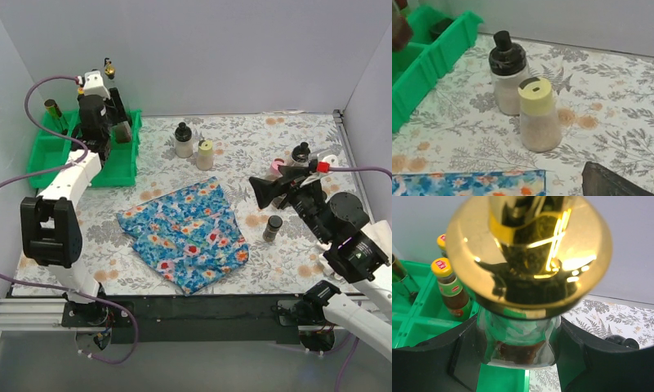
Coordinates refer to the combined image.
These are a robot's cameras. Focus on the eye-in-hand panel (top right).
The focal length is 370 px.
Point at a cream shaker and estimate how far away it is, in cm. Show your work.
Position in the image: (540, 116)
Edge pixels: (519, 117), (557, 111)
Apparent span = √((557 − 519)² + (117 − 111)²) = 38 px
Real span ≈ 5.5 cm
Distance = focal length × real span ÷ apparent span = 370 × 5.5 ÷ 38 = 53.6 cm
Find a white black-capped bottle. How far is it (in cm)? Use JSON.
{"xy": [507, 73], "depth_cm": 56.8}
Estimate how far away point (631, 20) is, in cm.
65.8
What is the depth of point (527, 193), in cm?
51.0
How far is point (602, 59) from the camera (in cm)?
68.3
